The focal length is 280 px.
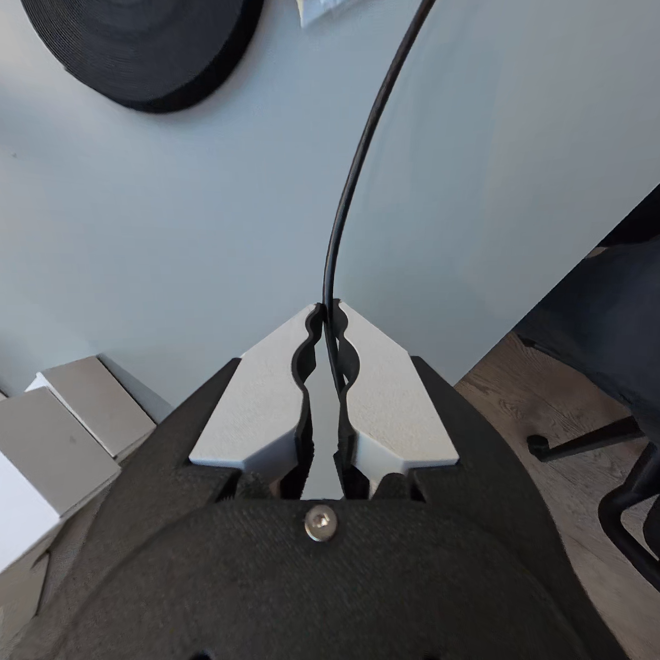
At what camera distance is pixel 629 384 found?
267 millimetres

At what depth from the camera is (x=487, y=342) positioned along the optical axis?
0.22m

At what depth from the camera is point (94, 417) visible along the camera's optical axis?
0.864ft

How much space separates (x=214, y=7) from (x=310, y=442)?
1.059 feet

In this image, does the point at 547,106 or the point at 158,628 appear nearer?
the point at 158,628

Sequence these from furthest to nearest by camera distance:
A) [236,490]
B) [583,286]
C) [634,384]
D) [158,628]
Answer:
[583,286] > [634,384] > [236,490] > [158,628]

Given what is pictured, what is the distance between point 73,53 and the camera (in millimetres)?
204

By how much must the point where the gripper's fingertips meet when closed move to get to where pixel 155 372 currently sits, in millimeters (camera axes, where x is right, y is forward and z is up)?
(-179, 133, -58)

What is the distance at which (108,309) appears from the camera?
279 mm

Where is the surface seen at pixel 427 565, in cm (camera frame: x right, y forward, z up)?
(1.6, 4.5, -3.8)

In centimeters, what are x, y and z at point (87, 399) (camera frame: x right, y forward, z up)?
(-23.4, 26.8, -6.7)

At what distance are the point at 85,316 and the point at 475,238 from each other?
1.227 ft

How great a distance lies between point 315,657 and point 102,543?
0.04 meters

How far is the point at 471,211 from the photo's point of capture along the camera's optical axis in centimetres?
20.1

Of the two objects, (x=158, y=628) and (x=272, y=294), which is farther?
(x=272, y=294)

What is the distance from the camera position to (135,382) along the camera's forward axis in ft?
0.97

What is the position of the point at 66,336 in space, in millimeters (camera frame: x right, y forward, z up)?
(-284, 298, -7)

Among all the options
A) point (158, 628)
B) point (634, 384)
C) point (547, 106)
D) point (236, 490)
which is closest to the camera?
point (158, 628)

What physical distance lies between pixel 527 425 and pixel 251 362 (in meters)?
1.18

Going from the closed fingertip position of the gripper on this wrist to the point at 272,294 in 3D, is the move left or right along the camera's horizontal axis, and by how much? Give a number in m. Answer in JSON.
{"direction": "left", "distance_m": 0.050}

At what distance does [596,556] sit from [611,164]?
153.0 cm

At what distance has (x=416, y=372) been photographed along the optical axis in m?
0.09

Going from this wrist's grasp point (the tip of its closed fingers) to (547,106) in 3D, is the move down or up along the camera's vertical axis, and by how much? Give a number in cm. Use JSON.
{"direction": "up", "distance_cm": 13.0}

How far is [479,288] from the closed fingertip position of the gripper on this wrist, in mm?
130

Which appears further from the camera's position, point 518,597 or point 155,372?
point 155,372

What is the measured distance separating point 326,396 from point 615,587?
164.5 centimetres

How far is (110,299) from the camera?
0.28 meters
